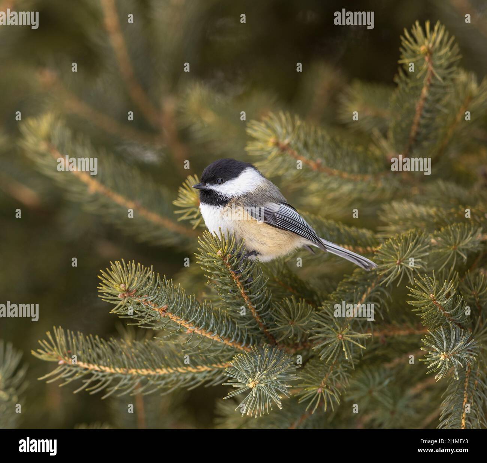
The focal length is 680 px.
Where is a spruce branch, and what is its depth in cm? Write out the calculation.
Pixel: (123, 363)
Edge pixels: (33, 355), (221, 375)
Apparent size = √((221 − 33)² + (375 − 355)²) = 189 px
Real size ≈ 12.0 cm
Distance = focal length × real size ÷ apparent size = 680 × 12.0 ÷ 189 = 43.2 cm
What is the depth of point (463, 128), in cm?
51.5
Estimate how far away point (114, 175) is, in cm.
55.3
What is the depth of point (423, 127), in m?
0.502
